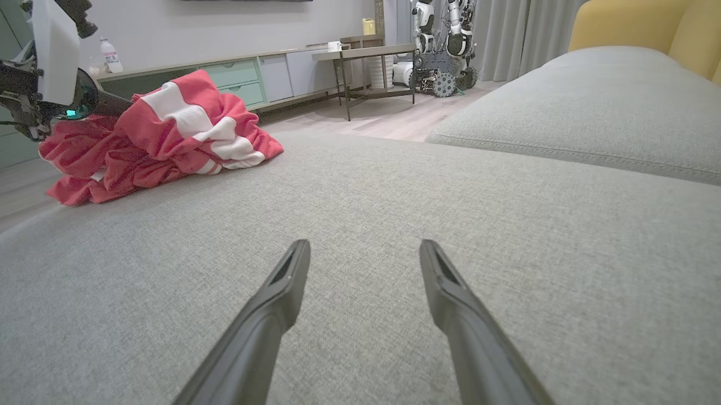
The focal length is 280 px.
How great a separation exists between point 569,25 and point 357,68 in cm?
211.5

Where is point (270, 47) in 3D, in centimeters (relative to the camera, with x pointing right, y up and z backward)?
(-77.8, 152.7, -235.2)

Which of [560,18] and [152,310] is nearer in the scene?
[152,310]

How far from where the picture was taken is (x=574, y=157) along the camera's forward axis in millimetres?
389

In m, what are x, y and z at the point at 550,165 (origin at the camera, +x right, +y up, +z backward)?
(0.170, 0.054, -0.247)

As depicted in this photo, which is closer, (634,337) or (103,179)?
(634,337)

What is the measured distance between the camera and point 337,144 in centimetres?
35.4

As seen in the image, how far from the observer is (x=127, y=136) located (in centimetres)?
28.0

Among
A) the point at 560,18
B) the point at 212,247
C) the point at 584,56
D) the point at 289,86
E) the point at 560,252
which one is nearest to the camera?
the point at 560,252

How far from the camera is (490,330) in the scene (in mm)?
66

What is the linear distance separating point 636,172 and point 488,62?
3.626 m

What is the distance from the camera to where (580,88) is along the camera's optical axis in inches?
21.62

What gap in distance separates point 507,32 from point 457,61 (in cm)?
91.4

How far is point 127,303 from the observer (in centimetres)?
15.2

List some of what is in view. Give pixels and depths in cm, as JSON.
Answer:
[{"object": "pale wall", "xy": [225, 28], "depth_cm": 204.7}, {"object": "low green-drawered cabinet", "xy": [236, 73], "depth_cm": 189.3}]

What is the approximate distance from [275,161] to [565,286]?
28.7 cm

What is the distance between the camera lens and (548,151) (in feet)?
1.333

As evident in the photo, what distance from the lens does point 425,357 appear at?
0.337 ft
